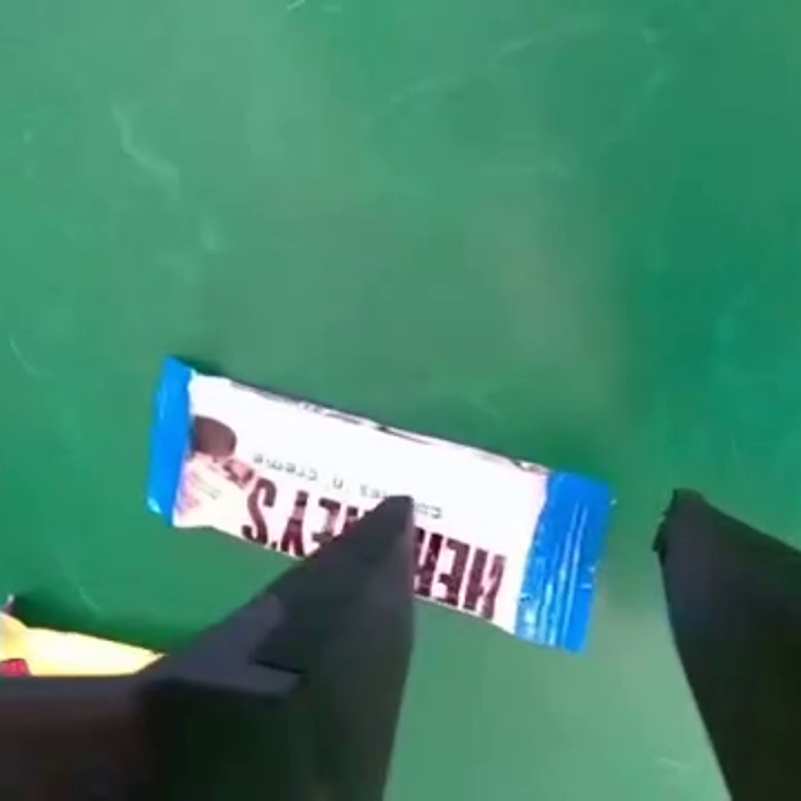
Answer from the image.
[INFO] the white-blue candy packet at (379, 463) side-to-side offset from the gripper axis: Left: 0.029 m
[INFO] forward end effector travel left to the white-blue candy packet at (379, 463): 0.031 m
